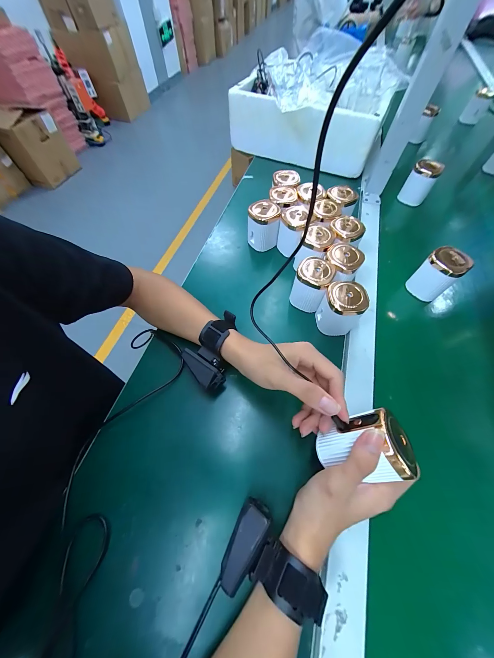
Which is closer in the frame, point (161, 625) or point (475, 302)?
point (161, 625)

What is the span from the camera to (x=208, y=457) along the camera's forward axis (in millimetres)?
321

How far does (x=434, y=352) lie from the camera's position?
617mm

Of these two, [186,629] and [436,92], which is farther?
[436,92]

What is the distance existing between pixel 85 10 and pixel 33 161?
101.7 centimetres

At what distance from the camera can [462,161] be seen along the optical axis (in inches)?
35.91

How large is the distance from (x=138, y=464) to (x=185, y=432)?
0.225ft

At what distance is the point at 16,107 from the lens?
1611mm

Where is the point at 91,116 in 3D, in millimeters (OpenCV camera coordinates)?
(-1319, -1802, 1931)

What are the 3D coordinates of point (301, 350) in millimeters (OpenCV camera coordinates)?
(60, 24, 248)

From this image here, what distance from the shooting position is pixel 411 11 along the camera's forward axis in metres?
1.518

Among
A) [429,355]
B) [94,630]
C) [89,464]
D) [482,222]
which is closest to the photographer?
[94,630]

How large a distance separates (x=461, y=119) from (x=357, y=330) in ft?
3.344

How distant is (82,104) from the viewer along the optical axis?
6.033 feet

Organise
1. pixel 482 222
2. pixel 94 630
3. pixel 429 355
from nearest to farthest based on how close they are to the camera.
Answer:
pixel 94 630
pixel 429 355
pixel 482 222

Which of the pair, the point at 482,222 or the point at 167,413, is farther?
the point at 482,222

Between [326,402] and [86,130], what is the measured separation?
9.517 feet

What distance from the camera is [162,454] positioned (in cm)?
31.6

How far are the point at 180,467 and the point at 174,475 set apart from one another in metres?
0.011

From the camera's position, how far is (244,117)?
0.612m

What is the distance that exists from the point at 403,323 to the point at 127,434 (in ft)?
2.426

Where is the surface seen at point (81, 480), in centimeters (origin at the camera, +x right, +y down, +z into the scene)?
(-20.2, 18.5, 27.7)

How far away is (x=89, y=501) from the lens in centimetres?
27.2
